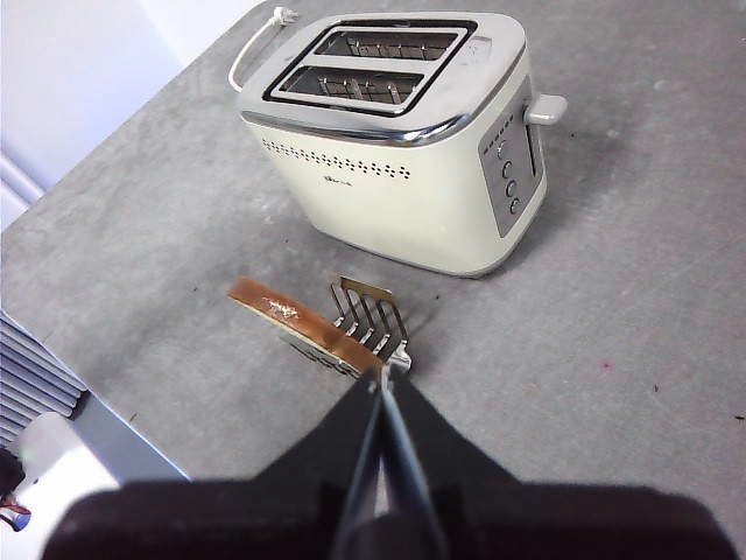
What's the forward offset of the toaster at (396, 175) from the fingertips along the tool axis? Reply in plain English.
It's 295 millimetres.
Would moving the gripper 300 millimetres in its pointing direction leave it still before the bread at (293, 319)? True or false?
false
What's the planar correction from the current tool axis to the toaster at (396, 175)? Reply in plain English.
11 millimetres to the right and 1 millimetre up should do it.
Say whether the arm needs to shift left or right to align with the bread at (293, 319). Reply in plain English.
I'm going with left.
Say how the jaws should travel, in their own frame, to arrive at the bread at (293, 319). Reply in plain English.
Using the gripper's own axes, the move from the fingertips to the bread at (293, 319) is 60 millimetres to the left, 79 millimetres down and 211 millimetres forward.
